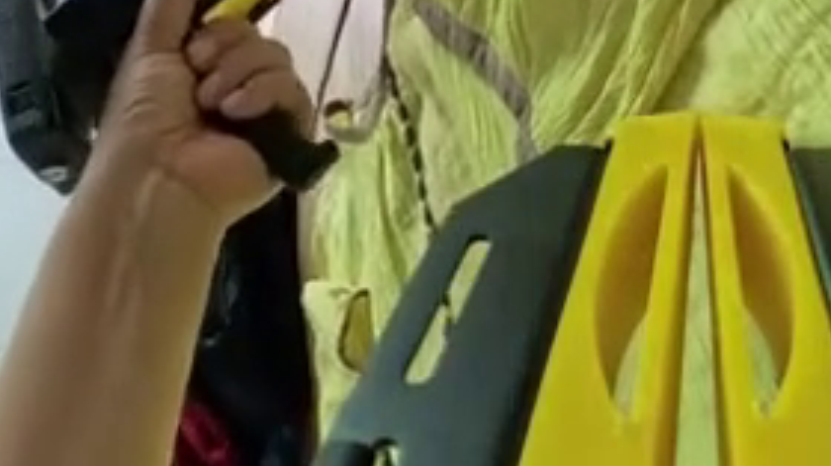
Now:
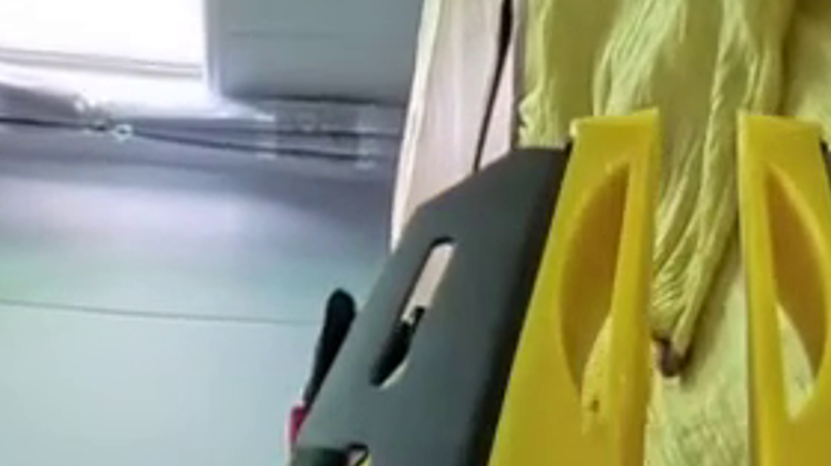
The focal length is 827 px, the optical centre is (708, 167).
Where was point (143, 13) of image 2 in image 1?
out of view
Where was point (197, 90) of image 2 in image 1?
out of view
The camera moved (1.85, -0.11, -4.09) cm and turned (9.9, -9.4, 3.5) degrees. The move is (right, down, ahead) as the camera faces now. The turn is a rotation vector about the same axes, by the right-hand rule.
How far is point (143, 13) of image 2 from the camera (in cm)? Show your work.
Match in image 1: out of view, so can't triangulate
Depth by eye ~ 269.7 cm
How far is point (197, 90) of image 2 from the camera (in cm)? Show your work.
Match in image 1: out of view, so can't triangulate
Depth by eye ~ 290.6 cm
